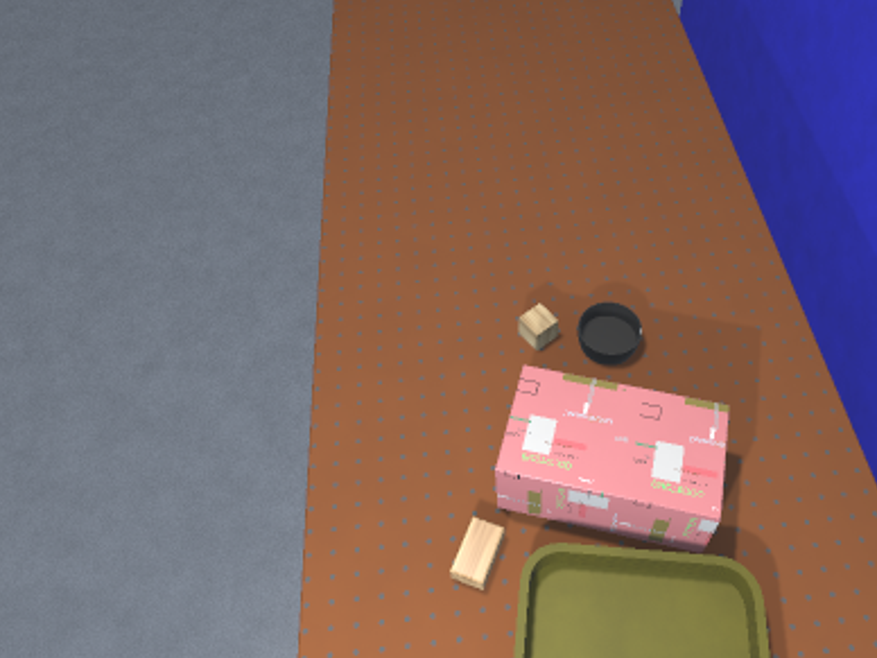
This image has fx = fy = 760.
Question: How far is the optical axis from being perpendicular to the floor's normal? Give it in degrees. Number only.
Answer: 55

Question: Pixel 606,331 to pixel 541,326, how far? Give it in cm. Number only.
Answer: 7.6

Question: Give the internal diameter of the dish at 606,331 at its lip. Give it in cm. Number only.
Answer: 6.5

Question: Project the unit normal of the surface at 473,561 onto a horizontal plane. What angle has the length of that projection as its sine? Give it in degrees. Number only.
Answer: 1

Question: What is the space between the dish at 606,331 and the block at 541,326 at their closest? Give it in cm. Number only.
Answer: 2.1

